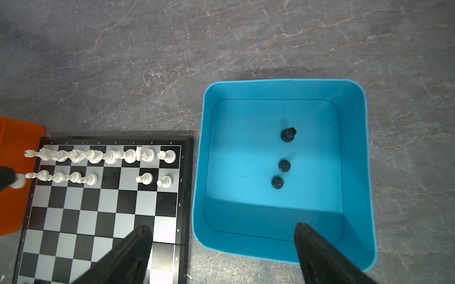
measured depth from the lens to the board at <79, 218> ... 24.4 centimetres
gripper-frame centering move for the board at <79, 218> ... left by 21.6 centimetres, down by 12.2 centimetres
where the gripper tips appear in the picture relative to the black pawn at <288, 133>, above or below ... below
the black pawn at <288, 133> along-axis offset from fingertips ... 12.5 centimetres
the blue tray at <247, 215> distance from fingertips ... 13.9 centimetres
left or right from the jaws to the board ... left
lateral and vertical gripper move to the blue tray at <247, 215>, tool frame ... right by 3.7 centimetres, down by 9.9 centimetres
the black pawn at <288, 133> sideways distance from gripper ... right by 8.7 centimetres
